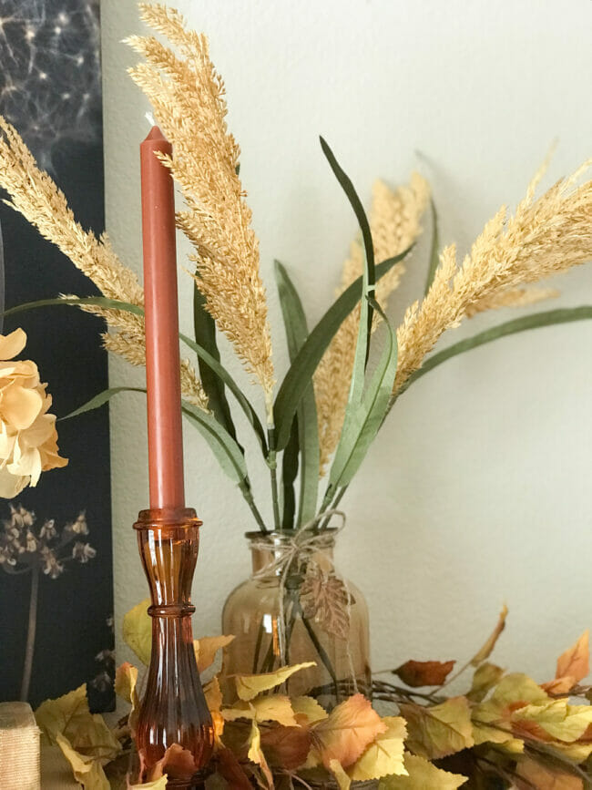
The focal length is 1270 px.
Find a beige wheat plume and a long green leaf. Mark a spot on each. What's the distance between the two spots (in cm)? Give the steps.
Beige wheat plume: at (341, 348), depth ≈ 92.8 cm
Long green leaf: at (304, 405), depth ≈ 88.0 cm
Difference in the image plane ≈ 4.9 cm
Depth difference = 92.8 - 88.0 = 4.8 cm
Distance = √(difference in the image plane² + depth difference²) = √(4.9² + 4.8²) = 6.9 cm
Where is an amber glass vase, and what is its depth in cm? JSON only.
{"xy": [299, 619], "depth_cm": 82.6}
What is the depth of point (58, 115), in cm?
88.3
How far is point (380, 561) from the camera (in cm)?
97.7
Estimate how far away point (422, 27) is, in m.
1.006
